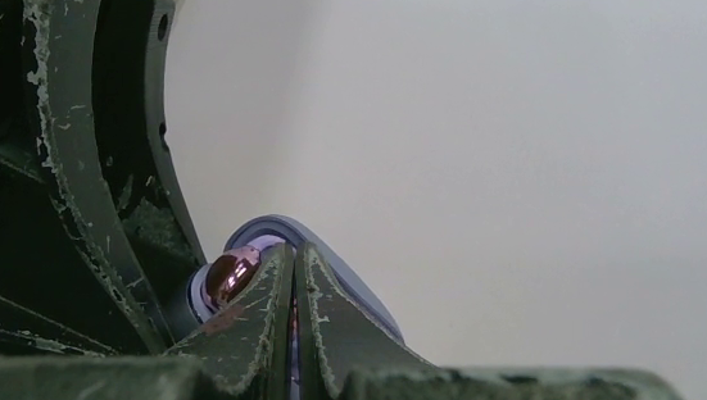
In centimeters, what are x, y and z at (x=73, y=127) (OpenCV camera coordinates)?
(-5.7, -1.5, 10.8)

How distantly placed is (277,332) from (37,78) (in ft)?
0.21

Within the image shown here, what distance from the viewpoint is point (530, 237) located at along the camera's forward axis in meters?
0.58

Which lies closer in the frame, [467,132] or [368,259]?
[467,132]

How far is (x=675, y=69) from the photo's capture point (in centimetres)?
50.2

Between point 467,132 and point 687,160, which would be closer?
point 687,160

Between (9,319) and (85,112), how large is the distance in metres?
0.05

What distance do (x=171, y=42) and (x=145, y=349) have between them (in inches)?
27.66

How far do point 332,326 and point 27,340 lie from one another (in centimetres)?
7.7

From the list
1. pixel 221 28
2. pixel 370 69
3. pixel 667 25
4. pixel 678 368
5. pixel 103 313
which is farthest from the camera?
pixel 221 28

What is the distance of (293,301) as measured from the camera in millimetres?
118

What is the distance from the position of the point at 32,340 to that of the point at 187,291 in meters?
0.04

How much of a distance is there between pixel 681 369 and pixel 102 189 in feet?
1.87

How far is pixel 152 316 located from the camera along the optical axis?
0.423 ft

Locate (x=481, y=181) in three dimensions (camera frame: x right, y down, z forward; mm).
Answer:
(132, -20, 591)

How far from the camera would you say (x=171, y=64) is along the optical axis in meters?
0.76

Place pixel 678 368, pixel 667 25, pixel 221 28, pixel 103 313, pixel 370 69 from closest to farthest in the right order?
pixel 103 313
pixel 667 25
pixel 678 368
pixel 370 69
pixel 221 28

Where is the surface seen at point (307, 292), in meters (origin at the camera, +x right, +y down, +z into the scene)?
(-0.009, 0.018, 0.107)

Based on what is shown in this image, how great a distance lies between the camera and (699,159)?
50.5cm

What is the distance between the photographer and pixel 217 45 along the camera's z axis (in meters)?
0.71

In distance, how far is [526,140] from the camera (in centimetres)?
56.6

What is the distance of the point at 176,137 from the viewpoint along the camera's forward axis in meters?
0.77

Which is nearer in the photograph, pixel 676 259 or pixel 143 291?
pixel 143 291
